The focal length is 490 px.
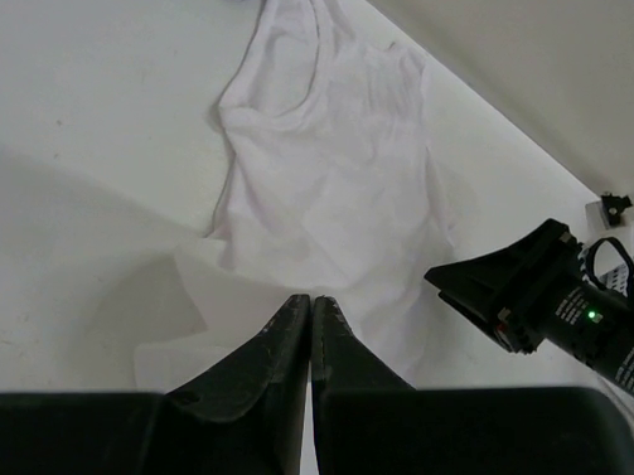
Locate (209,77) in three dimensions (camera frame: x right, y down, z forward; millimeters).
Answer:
(-88, -132, 411)

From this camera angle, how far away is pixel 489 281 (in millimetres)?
404

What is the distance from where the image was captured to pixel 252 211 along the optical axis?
39.4 cm

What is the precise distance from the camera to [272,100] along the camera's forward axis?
444mm

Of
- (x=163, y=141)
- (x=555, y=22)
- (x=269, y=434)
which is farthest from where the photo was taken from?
(x=555, y=22)

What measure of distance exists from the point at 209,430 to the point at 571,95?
0.773 meters

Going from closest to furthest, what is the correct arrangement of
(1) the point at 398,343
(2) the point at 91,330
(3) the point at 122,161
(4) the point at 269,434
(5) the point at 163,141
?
(4) the point at 269,434 → (2) the point at 91,330 → (3) the point at 122,161 → (5) the point at 163,141 → (1) the point at 398,343

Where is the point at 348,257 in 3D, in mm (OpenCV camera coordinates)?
(28, 18, 439)

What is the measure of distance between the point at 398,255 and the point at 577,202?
429 mm

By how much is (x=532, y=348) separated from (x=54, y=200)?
1.253 feet

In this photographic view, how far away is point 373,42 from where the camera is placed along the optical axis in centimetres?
56.3

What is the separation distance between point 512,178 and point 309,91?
1.075ft

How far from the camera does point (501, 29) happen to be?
62.4 centimetres

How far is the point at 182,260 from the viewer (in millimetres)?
347

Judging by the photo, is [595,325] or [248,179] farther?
[248,179]

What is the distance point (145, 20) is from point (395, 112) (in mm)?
270

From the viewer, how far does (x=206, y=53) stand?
1.367 ft

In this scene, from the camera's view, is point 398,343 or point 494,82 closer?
point 398,343

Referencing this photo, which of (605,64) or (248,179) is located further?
(605,64)

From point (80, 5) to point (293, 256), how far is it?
0.243 m

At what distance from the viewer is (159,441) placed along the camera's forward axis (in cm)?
3.4

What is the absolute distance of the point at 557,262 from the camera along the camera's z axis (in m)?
0.377

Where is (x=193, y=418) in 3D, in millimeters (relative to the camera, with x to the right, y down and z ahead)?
(-10, 15, 41)
